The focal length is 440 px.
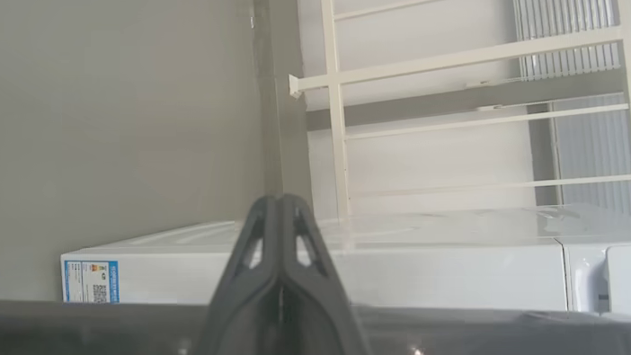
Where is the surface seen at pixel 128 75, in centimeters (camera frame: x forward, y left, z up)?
(76.5, 34.1, 18.3)

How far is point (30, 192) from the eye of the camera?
1.926 feet

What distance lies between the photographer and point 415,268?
0.47m

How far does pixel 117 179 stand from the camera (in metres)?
0.73

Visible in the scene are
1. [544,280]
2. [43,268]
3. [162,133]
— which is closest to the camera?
[544,280]

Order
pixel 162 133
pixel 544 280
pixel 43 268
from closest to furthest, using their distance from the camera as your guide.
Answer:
pixel 544 280, pixel 43 268, pixel 162 133

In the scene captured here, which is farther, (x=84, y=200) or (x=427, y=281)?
(x=84, y=200)

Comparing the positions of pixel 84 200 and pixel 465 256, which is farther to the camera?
pixel 84 200

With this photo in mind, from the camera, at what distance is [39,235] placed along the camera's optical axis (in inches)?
23.60

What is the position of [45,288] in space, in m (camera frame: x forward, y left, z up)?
(0.605, 0.376, -0.155)

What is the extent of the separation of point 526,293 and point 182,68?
76.1cm

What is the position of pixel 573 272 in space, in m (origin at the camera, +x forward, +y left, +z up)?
(0.428, -0.240, -0.088)

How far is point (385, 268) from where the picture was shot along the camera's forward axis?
479mm

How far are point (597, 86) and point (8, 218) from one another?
126.9cm

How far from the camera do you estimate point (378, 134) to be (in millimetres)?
1281

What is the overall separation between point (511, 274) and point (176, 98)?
70.8cm

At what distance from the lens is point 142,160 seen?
0.79 metres

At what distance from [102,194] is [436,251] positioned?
528 mm

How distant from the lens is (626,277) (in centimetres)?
41.9

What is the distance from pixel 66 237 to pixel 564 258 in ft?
2.10

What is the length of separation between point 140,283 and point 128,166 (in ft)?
0.84

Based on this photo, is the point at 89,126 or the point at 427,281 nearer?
the point at 427,281

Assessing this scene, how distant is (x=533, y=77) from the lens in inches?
44.94
